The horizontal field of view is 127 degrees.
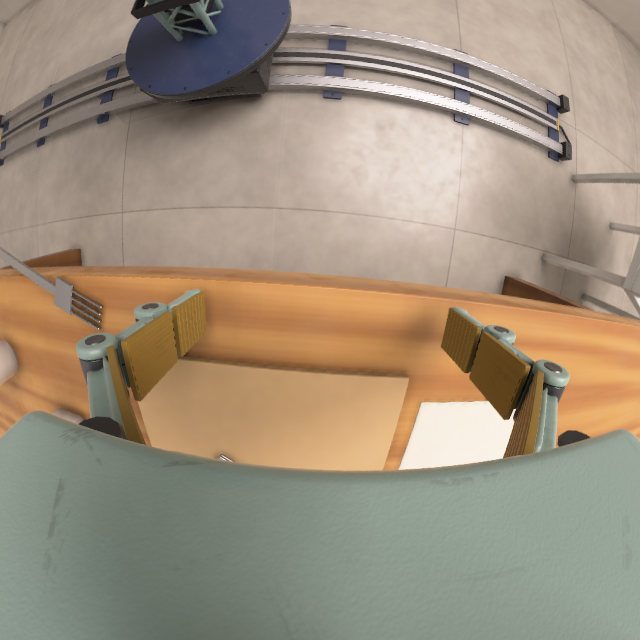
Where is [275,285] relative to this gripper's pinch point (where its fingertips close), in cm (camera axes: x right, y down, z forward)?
(-3.9, -2.6, 1.4)

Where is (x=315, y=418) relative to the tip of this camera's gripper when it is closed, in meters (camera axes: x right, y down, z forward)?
(-0.009, 0.088, 0.047)

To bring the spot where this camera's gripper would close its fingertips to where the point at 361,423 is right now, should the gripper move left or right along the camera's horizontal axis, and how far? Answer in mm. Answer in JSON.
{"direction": "right", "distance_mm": 33}

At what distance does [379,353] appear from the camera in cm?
23.3

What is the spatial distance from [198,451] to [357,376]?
188mm

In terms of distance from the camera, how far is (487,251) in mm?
898

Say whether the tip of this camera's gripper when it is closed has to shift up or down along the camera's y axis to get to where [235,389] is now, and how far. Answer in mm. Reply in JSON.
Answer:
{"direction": "down", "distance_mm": 61}

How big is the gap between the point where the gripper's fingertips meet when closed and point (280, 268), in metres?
0.76

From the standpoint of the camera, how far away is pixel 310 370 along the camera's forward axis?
234 mm

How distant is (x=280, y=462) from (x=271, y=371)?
0.360ft

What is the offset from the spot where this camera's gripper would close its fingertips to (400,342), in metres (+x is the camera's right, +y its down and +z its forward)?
(0.061, 0.019, 0.030)

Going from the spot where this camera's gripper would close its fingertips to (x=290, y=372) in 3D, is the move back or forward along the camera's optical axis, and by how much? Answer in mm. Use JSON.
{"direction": "forward", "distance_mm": 31}

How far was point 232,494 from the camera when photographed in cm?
2.6

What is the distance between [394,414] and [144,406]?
24.7 centimetres

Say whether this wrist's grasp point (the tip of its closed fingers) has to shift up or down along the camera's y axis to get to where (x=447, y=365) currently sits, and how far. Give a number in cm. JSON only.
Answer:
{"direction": "down", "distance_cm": 4.1}

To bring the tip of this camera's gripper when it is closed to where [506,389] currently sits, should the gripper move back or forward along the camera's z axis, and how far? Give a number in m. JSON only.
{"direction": "back", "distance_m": 0.078}

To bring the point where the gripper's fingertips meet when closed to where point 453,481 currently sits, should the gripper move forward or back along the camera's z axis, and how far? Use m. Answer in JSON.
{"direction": "back", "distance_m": 0.172}

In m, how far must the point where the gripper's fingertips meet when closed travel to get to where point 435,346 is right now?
0.10

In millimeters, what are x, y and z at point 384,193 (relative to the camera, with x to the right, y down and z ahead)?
(206, -403, 843)

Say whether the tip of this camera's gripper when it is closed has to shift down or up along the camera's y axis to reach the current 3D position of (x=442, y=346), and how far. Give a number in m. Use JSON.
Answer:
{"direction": "down", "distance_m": 0.020}
